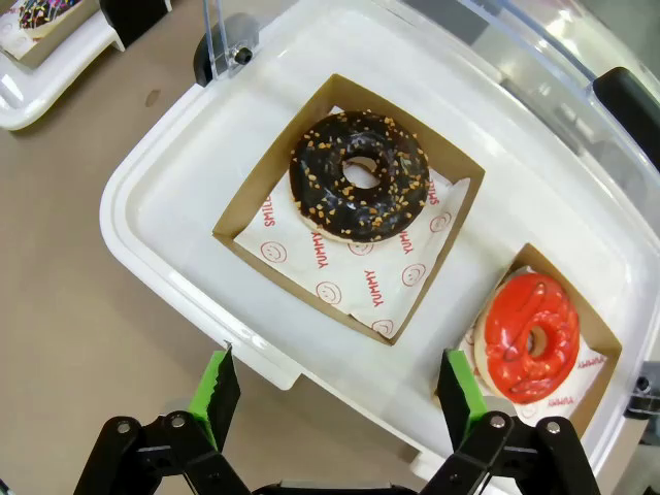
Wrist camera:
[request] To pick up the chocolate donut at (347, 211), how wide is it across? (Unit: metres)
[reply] Just about 0.089 m.
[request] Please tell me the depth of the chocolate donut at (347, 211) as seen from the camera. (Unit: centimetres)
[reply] Close to 22.0 cm.
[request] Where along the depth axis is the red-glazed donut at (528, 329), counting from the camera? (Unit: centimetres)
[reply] Close to 22.3 cm.
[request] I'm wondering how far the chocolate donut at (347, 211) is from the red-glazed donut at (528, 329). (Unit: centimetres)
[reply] I'd say 14.4 cm.
